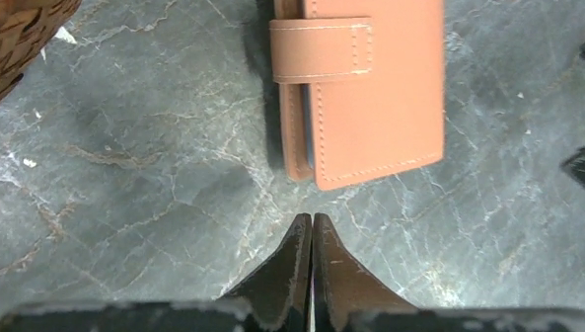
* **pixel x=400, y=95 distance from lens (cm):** 17
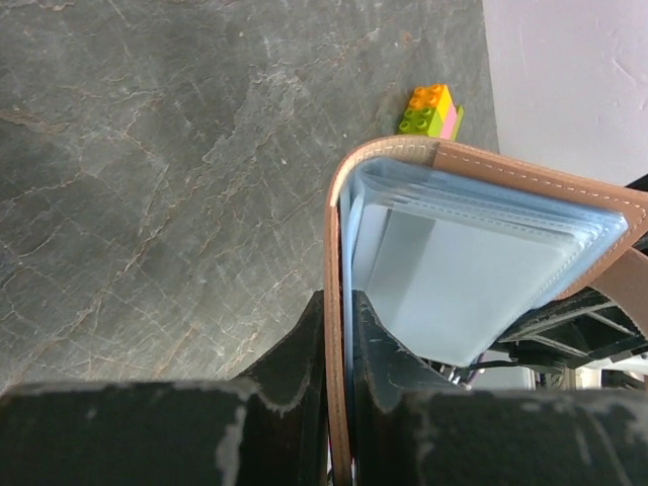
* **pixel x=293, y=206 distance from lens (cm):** 29
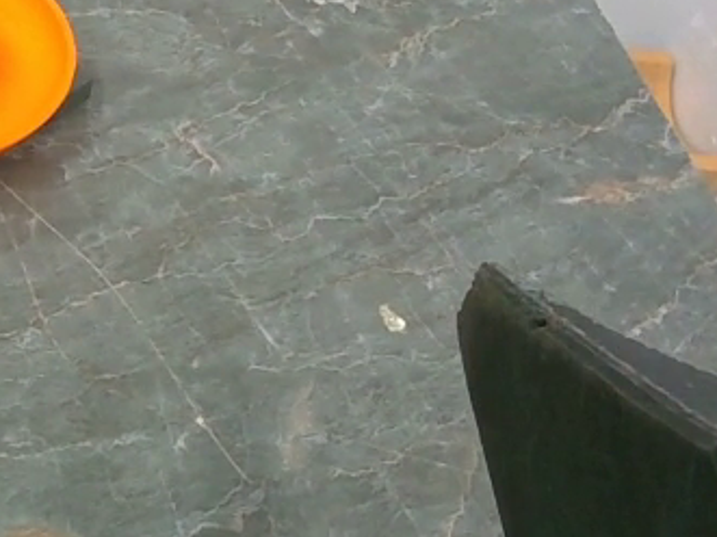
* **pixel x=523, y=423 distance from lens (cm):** 13
